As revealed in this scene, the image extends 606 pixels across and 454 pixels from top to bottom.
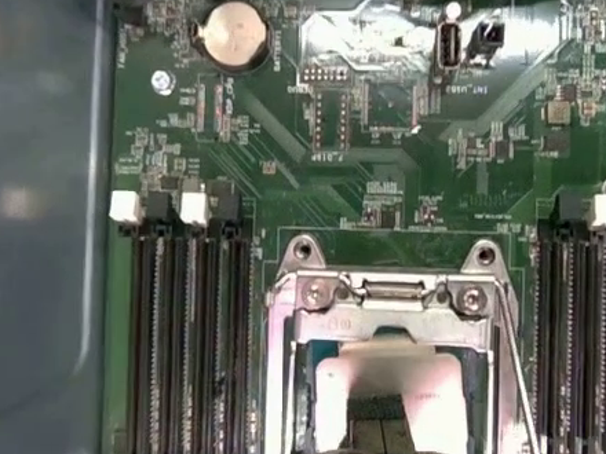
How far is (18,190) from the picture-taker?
140 millimetres

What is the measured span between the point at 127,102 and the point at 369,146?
7.9cm

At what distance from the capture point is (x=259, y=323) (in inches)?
6.73

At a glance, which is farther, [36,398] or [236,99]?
[236,99]

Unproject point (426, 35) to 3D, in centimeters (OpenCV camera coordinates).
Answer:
(3.8, -6.0, 16.4)

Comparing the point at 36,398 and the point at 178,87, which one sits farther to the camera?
the point at 178,87

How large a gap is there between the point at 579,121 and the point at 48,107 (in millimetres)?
153

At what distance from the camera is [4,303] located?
0.137 metres

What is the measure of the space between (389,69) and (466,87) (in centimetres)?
2.4

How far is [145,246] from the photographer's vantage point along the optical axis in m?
0.172

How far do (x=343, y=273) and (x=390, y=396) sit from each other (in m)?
0.038

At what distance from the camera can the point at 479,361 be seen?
0.160 meters

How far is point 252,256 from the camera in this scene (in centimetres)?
17.2

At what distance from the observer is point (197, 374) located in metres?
0.174

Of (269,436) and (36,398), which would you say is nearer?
(36,398)

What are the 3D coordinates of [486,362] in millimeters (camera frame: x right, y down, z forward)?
(55, 40, 160)

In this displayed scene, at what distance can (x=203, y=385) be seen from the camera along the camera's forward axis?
0.173m

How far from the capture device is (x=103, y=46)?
0.173m

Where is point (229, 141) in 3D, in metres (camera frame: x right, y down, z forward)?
(-0.023, -0.027, 0.173)

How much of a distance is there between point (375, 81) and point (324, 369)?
0.290ft

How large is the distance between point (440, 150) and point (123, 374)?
120 mm
